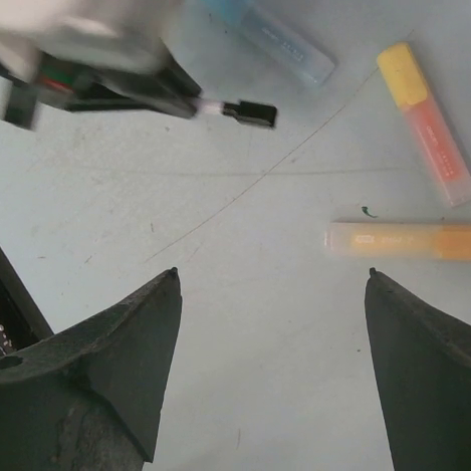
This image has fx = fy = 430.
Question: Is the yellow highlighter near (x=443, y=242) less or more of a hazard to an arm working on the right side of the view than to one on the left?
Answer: more

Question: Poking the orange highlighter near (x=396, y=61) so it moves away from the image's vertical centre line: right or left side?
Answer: left

